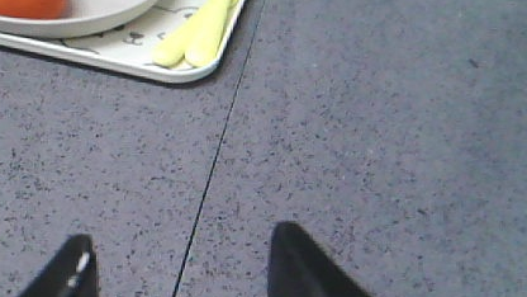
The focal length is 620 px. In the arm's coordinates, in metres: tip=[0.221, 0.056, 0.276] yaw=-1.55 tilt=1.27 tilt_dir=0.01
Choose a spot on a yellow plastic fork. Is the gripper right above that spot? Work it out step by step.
Yellow plastic fork: at (198, 39)
Going straight down, the gripper lands: below the picture
Error right in the picture ≈ 0.013 m
Error up in the picture ≈ 0.321 m
Picture right, in the arm's axes = (cos(yaw), sin(yaw)) = (cos(-1.55), sin(-1.55)) = (0.021, -1.000)
Picture up, in the arm's axes = (-sin(yaw), cos(yaw)) = (1.000, 0.021)
Move = error right · picture right + error up · picture up = 0.013 · (0.021, -1.000) + 0.321 · (1.000, 0.021) = (0.321, -0.006) m
New position = tip + move = (0.221, 0.056) + (0.321, -0.006) = (0.542, 0.050) m
Length of the move = √(0.321² + (-0.006)²) = 0.321 m
Lined up (within 0.02 m)? 0.321 ≥ 0.02, so no
